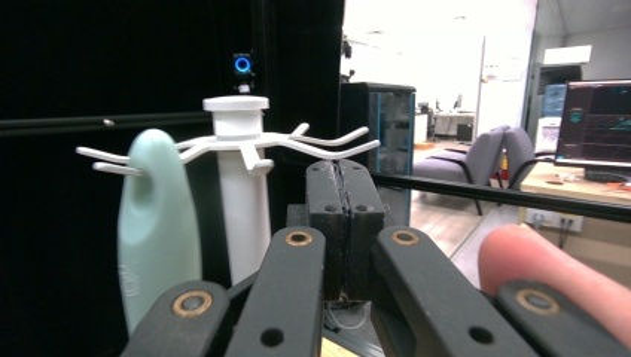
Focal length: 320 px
The lit monitor @ (x=599, y=124) appears at a camera distance of 1.3 meters.
From where the picture was taken, the surface at (x=596, y=226) is about 1.1 meters away.
Of the surface at (x=462, y=94) and the surface at (x=79, y=338), the one sitting further away is the surface at (x=462, y=94).
The range from the camera to the surface at (x=462, y=208) is 3.2 meters.
From where the picture was taken, the surface at (x=112, y=109) is about 1.0 meters away.
The lit monitor @ (x=599, y=124) and the surface at (x=112, y=109) are 1.9 meters apart.
The surface at (x=549, y=201) sits 0.9 meters from the camera.
In camera coordinates, the surface at (x=527, y=110) has a depth of 3.9 meters.
